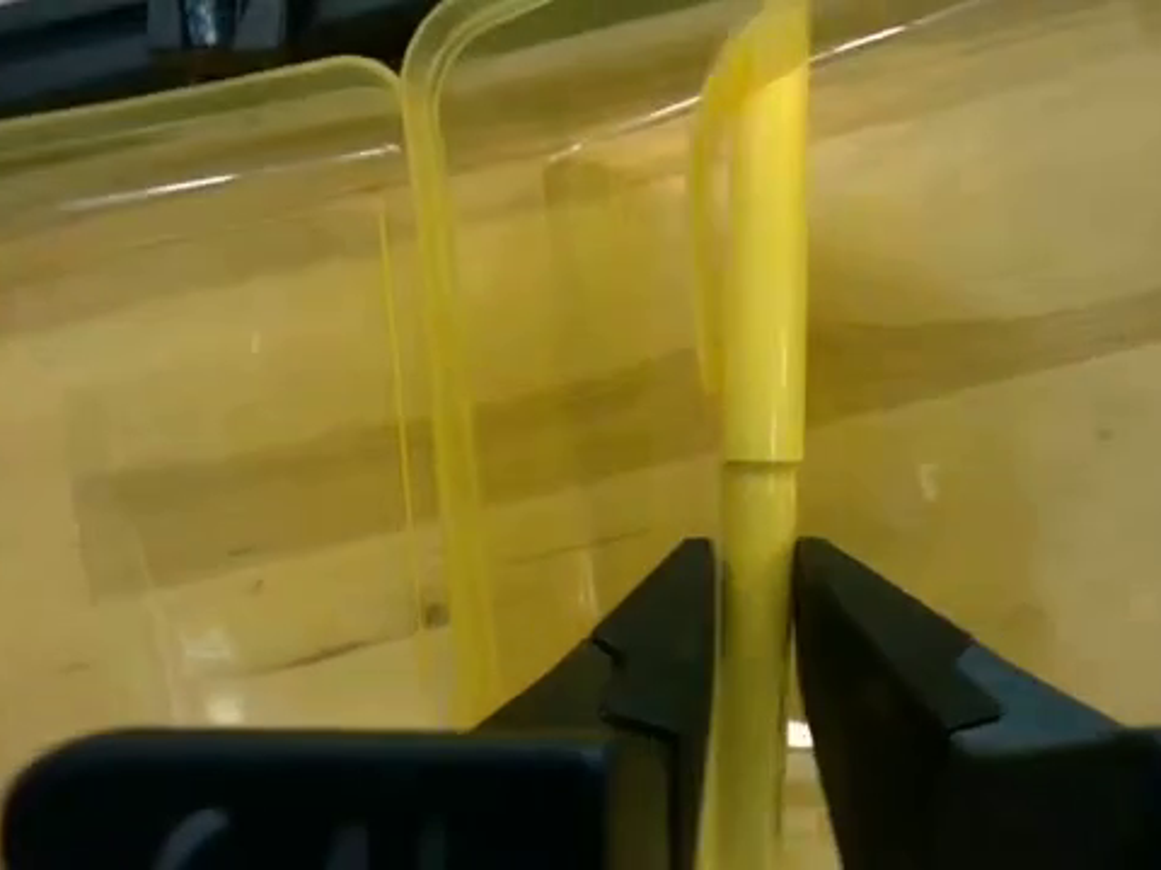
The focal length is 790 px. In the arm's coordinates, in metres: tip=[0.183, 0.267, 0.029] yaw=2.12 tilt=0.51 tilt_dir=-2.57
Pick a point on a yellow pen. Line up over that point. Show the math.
Yellow pen: pixel (758, 363)
Going straight down, the gripper lands at: (766, 576)
Gap right in the image ≈ -0.001 m
Gap up in the image ≈ 0.027 m
Image right, in the arm's axes = (cos(yaw), sin(yaw)) = (cos(2.12), sin(2.12)) = (-0.522, 0.853)
Image up, in the arm's axes = (-sin(yaw), cos(yaw)) = (-0.853, -0.522)
Move = gap right × image right + gap up × image up = -0.001 × (-0.522, 0.853) + 0.027 × (-0.853, -0.522) = (-0.023, -0.015) m
New position = tip + move = (0.183, 0.267) + (-0.023, -0.015) = (0.160, 0.252) m
Length of the move = √((-0.023)² + (-0.015)²) = 0.027 m
Lined up to begin with (within 0.02 m)? 0.027 ≥ 0.02, so no
